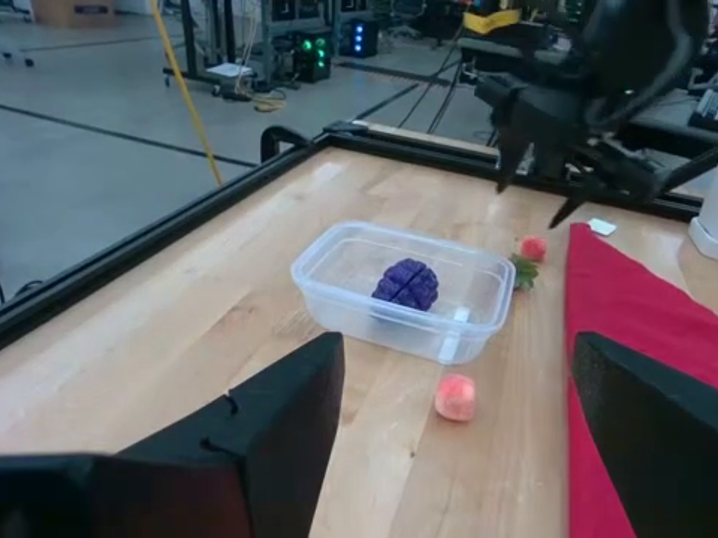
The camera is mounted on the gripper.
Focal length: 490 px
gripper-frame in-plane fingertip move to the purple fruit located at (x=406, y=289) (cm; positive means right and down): [-2.1, 9.2]
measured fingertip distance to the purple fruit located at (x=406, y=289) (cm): 28.9
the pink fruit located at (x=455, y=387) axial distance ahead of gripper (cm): 18.5
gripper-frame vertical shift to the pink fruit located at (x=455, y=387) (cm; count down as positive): 12.9
